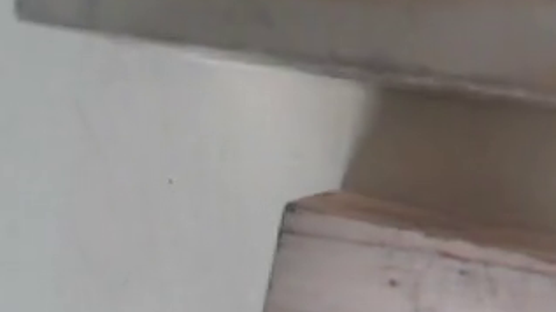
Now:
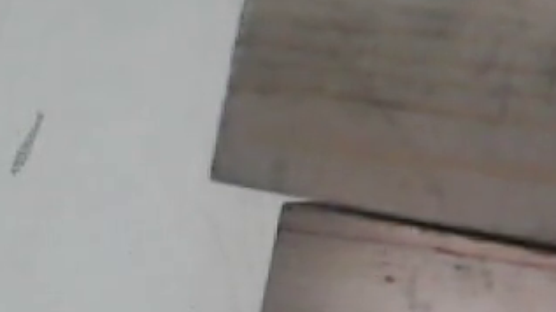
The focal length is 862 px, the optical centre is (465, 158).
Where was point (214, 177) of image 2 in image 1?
[22, 15]
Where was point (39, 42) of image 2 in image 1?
out of view
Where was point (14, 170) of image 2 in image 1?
out of view
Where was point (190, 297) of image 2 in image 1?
[58, 181]
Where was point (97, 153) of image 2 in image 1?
out of view
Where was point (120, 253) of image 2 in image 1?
out of view
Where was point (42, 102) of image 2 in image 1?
out of view
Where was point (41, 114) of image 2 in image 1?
out of view
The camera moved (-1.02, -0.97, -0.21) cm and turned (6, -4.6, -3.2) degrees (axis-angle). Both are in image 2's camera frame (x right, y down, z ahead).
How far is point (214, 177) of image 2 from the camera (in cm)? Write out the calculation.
Match in image 1: (22, 15)
Lens distortion: small
With the camera's turn undone = (22, 15) rotated by (-6, 4.6, 3.2) degrees = (117, 89)
Shift in x = 117 - 214 = -97 px
Pixels from centre = 117 - 465 = -348 px
Depth = (focal length × move right - pixels from centre × move ahead) / shift = (862 × (-1.02) - (-348) × (-0.21)) / (-97) = (-879.24 - 73.08) / (-97) = -952.32 / (-97) = 9.8 cm
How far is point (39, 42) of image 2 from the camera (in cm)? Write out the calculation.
Match in image 1: out of view, so can't triangulate
Estimated depth ≈ 18.2 cm
